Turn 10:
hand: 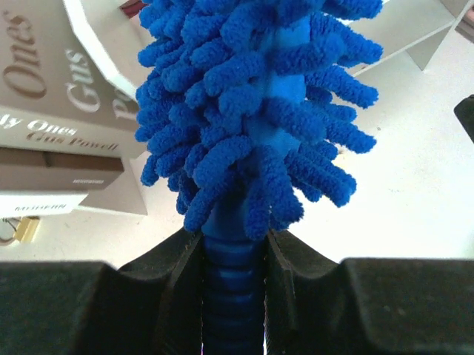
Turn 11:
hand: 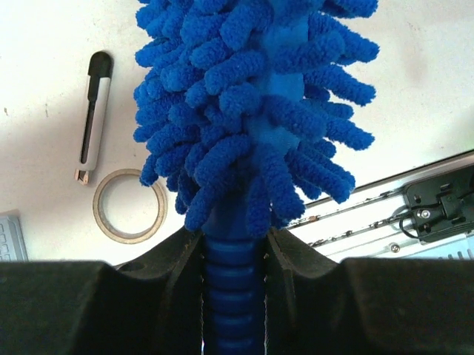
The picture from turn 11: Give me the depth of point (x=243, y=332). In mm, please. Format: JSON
{"estimate_mm": 106}
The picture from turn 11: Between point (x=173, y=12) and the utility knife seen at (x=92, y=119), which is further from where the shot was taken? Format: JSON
{"estimate": "utility knife seen at (x=92, y=119)"}
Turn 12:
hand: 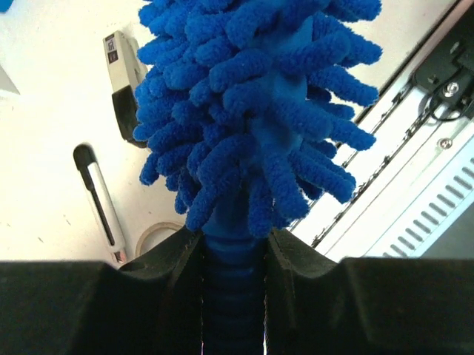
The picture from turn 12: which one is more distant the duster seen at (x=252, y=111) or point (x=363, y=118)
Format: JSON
{"estimate": "point (x=363, y=118)"}
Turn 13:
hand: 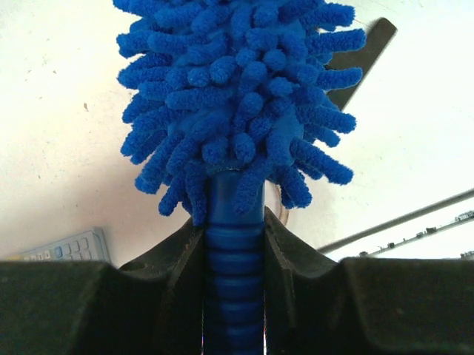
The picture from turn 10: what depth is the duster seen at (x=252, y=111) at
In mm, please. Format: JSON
{"estimate_mm": 88}
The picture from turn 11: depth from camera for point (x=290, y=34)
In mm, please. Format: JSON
{"estimate_mm": 90}
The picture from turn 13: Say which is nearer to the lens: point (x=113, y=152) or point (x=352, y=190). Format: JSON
{"estimate": "point (x=352, y=190)"}
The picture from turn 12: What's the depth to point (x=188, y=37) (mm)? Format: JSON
{"estimate_mm": 92}
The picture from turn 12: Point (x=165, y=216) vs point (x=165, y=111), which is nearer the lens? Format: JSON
{"estimate": "point (x=165, y=111)"}
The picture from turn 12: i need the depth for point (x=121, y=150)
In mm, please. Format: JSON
{"estimate_mm": 376}
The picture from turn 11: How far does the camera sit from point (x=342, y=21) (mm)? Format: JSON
{"estimate_mm": 343}
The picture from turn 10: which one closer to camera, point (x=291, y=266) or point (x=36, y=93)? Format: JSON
{"estimate": "point (x=291, y=266)"}
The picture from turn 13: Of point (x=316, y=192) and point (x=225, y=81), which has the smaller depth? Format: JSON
{"estimate": "point (x=225, y=81)"}
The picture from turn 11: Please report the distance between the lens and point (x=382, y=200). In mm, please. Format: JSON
{"estimate_mm": 342}
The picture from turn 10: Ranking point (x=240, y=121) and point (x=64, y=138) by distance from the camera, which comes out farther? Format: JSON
{"estimate": "point (x=64, y=138)"}
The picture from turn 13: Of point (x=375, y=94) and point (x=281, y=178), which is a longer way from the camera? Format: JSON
{"estimate": "point (x=375, y=94)"}
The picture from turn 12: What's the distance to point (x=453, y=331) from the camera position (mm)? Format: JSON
{"estimate_mm": 29}
